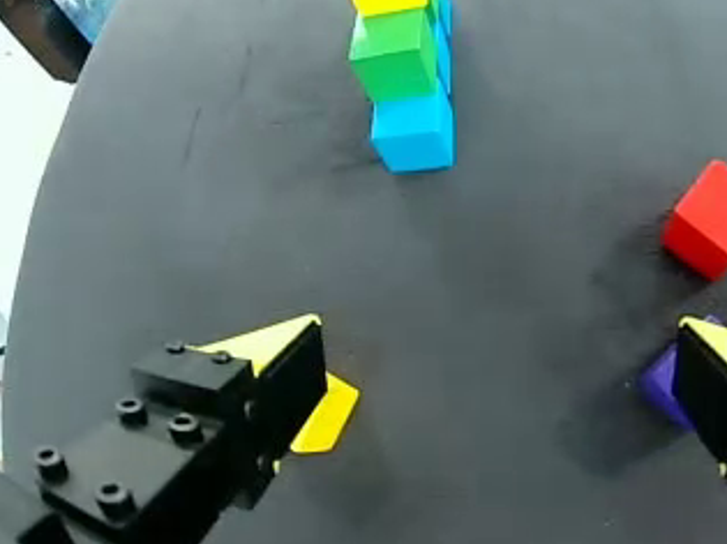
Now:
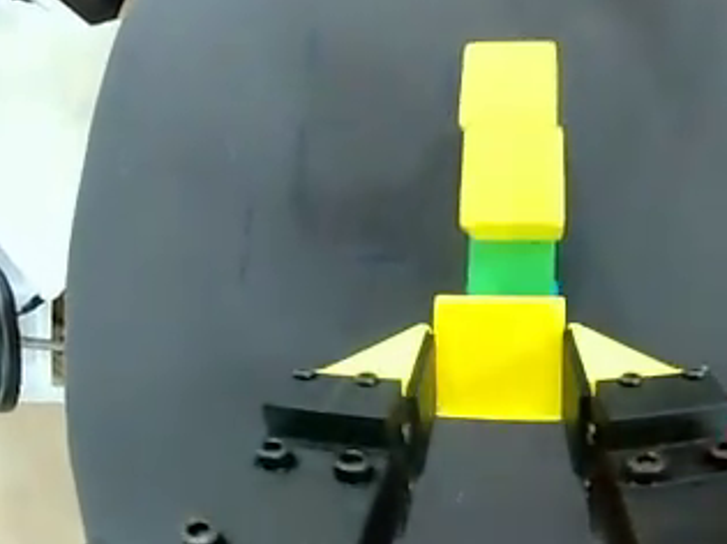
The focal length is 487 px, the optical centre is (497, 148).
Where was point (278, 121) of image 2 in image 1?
[229, 50]
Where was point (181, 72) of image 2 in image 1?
[154, 37]
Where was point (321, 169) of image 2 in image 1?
[260, 73]
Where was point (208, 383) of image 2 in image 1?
[135, 271]
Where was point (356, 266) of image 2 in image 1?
[279, 136]
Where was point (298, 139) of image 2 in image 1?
[244, 58]
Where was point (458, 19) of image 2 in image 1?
out of view
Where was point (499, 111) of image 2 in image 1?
out of view
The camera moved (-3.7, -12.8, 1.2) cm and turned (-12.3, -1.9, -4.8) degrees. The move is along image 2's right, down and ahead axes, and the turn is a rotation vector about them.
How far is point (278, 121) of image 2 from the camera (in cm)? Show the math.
Same point in image 1: (229, 50)
Lens distortion: too large to triangulate
Depth by eye ~ 26.4 cm
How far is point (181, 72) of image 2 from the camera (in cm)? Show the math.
Same point in image 1: (154, 37)
Lens distortion: too large to triangulate
Depth by eye ~ 28.8 cm
